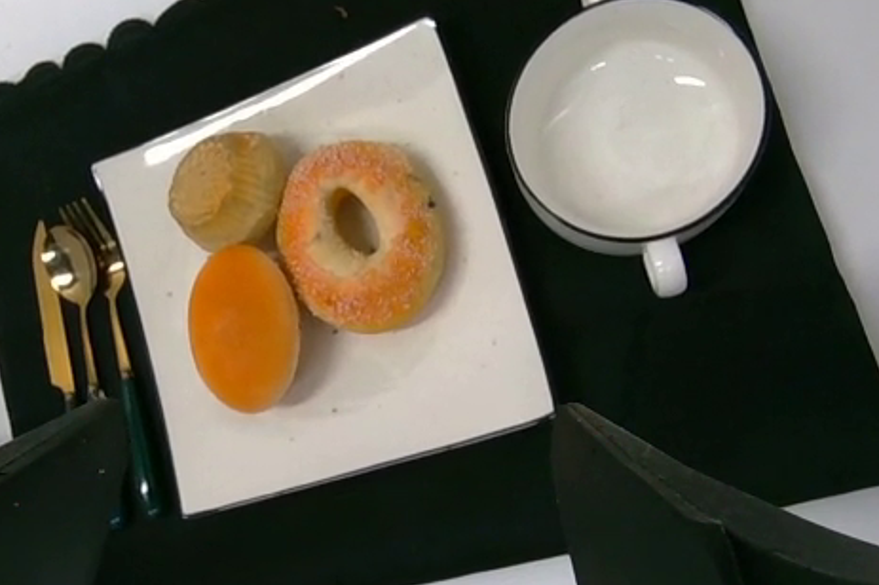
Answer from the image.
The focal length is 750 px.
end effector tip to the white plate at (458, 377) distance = 22.9 cm
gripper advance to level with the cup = 22.5 cm
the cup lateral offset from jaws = right by 13.4 cm
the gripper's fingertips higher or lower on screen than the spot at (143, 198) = lower
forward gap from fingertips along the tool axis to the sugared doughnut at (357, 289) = 16.3 cm
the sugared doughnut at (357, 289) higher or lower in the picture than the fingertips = higher
